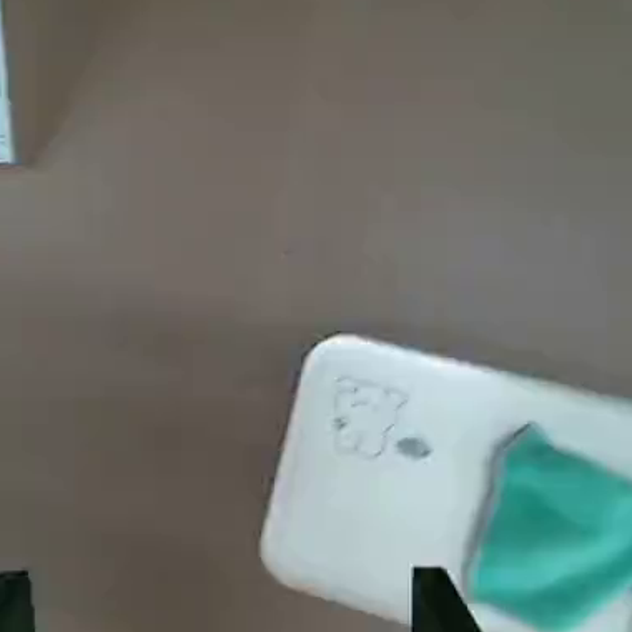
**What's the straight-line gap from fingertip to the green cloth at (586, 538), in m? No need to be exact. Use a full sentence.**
The distance from the fingertips to the green cloth at (586, 538) is 0.41 m.

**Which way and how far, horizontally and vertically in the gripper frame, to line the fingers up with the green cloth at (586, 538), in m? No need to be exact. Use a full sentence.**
The sideways and vertical offset from the gripper's axis to the green cloth at (586, 538) is 0.25 m to the right and 0.12 m down.

